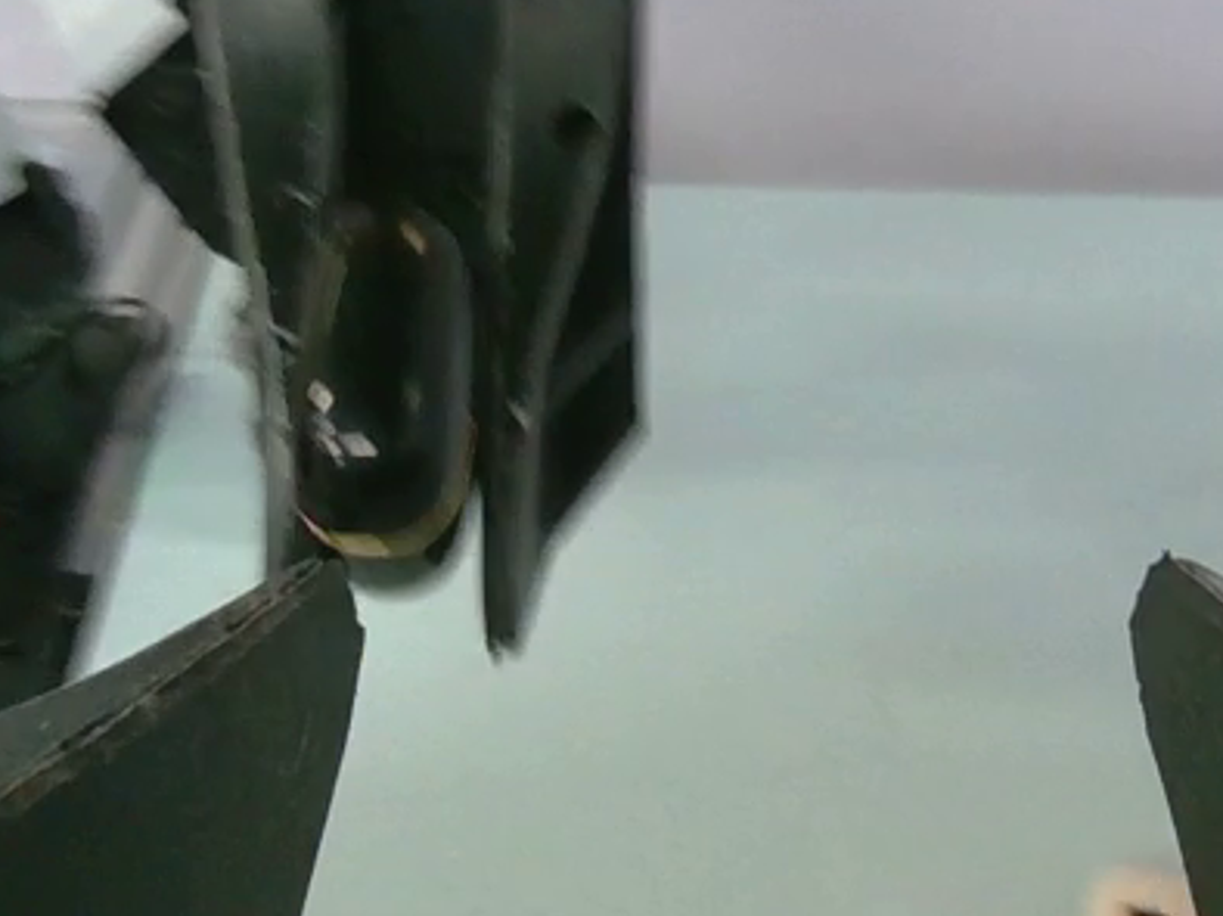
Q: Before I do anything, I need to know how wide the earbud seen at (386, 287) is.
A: 2.2 cm
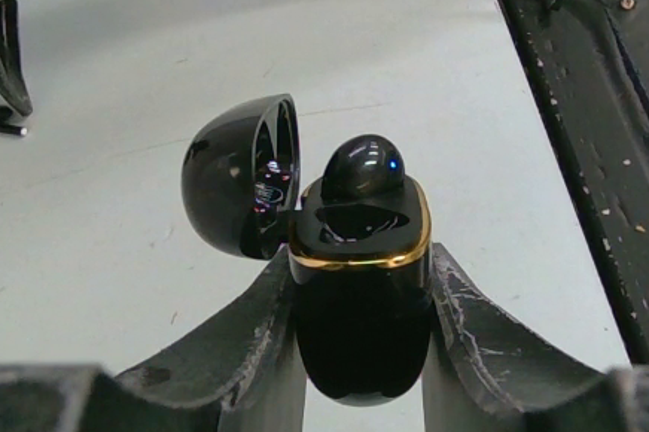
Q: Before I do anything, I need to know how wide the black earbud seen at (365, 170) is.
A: 1.4 cm
